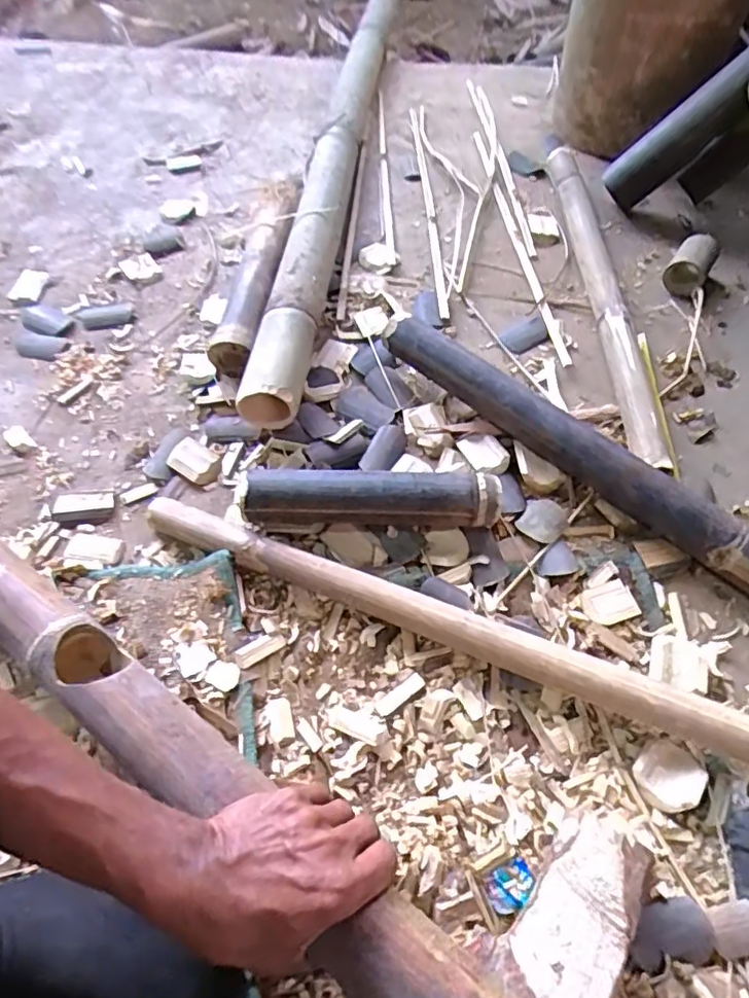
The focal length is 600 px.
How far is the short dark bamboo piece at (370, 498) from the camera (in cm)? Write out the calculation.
Opposite edges: (238, 497), (500, 502)
True size: about 27.6 cm
Size in pixels = sqrt((500 - 238)^2 + (502 - 497)^2) = 262 px
Depth = focal length * true size / size in pixels = 600 * 27.6 / 262 = 63.2 cm
